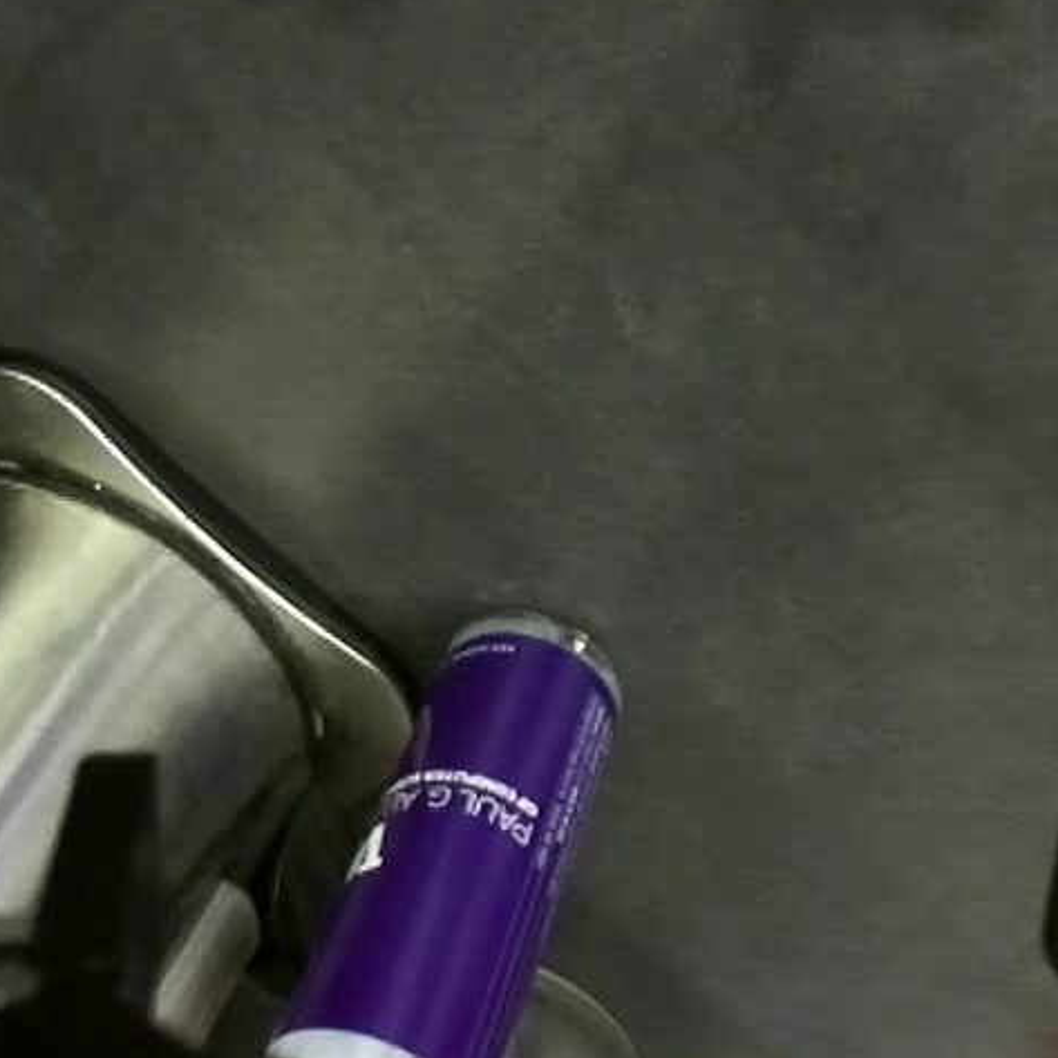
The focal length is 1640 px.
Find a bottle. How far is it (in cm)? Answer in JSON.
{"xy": [468, 844], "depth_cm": 36.4}
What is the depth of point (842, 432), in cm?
35.2
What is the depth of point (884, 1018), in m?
0.473
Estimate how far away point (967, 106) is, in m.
0.298
